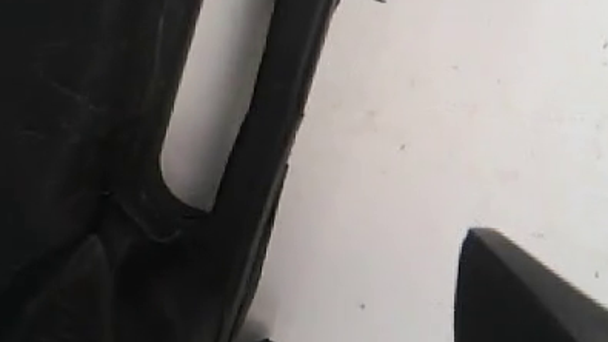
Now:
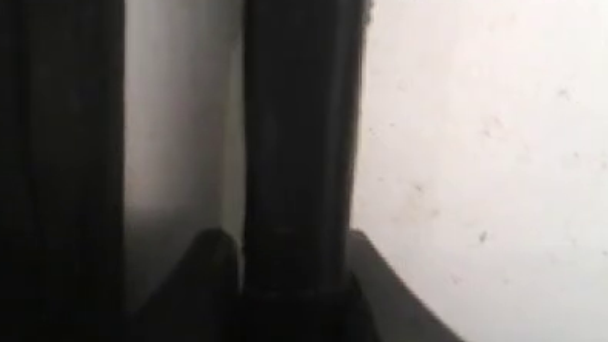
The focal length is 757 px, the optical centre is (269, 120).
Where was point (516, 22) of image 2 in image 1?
[434, 26]
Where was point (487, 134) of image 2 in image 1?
[411, 87]
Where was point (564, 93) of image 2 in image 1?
[455, 69]
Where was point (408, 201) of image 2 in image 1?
[363, 121]
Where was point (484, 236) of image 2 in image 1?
[403, 147]
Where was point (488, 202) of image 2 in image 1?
[407, 127]
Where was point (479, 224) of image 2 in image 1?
[400, 139]
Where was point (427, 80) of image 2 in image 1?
[383, 52]
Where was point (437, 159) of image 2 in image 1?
[383, 98]
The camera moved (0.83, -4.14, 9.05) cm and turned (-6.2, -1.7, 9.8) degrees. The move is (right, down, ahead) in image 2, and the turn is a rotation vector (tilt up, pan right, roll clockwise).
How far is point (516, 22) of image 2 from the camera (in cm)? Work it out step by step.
In image 1: (434, 26)
Lens distortion: small
Without the rotation = (434, 26) rotated by (6.2, 1.7, -9.8) degrees = (435, -89)
Shift in y = -89 - 22 = -111 px
Pixels from centre = -89 - 120 = -209 px
Depth = (focal length * move down - pixels from centre * move ahead) / shift = (757 * (-4.14) - (-209) * 9.05) / (-111) = (-3133.98 - (-1891.45)) / (-111) = -1242.53 / (-111) = 11.2 cm
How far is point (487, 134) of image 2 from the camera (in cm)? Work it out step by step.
In image 1: (411, 87)
Lens distortion: small
Without the rotation = (411, 87) rotated by (6.2, 1.7, -9.8) degrees = (421, -22)
Shift in y = -22 - 134 = -156 px
Pixels from centre = -22 - 120 = -142 px
Depth = (focal length * move down - pixels from centre * move ahead) / shift = (757 * (-4.14) - (-142) * 9.05) / (-156) = (-3133.98 - (-1285.1)) / (-156) = -1848.88 / (-156) = 11.9 cm
